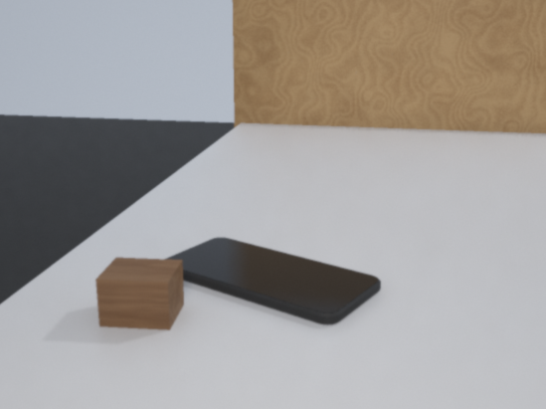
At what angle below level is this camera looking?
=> 17°
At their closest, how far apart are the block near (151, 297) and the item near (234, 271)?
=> 2.7 centimetres
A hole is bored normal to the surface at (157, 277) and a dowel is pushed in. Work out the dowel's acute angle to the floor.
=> 89°
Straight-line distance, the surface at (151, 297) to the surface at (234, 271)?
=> 8.6 centimetres
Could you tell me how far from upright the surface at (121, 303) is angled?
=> 0°
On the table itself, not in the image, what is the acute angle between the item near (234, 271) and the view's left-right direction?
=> 36°
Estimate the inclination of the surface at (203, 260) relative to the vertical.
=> 90°
